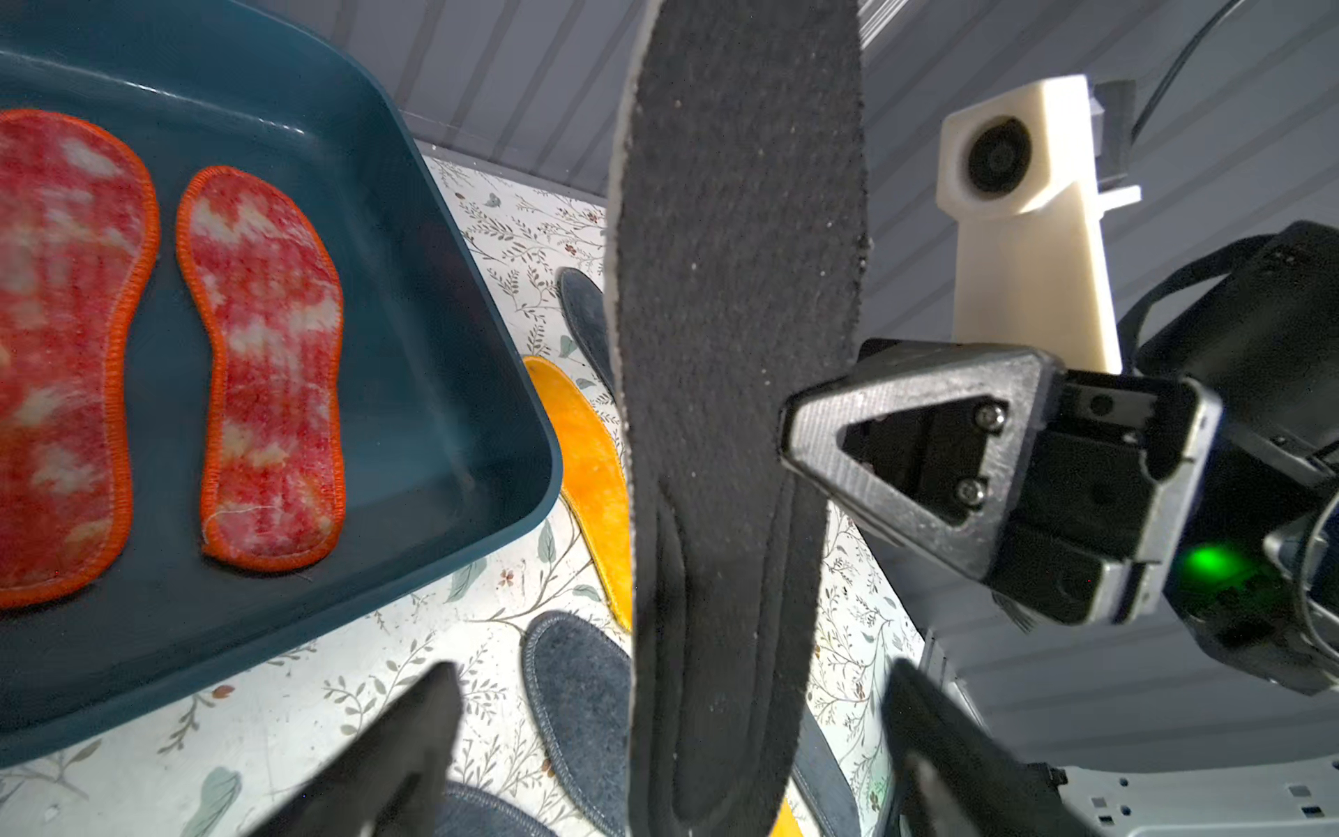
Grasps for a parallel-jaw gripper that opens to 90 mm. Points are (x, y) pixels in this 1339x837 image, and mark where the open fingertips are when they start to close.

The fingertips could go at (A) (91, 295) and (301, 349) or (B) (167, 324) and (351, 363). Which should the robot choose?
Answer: B

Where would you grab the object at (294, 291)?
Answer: [[166, 335], [359, 357]]

